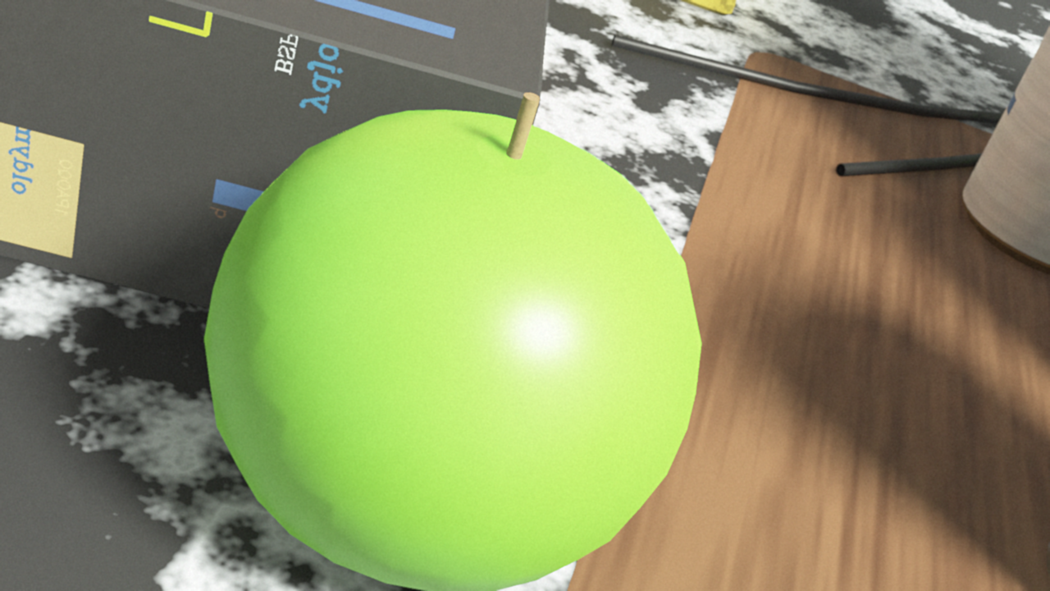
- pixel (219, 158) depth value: 259 millimetres
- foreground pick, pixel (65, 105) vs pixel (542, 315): pixel (542, 315)
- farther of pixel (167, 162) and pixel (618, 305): pixel (167, 162)
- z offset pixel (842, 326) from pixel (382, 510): 150 millimetres
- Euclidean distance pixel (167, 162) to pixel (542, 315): 105 millimetres
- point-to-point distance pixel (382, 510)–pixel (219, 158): 95 millimetres
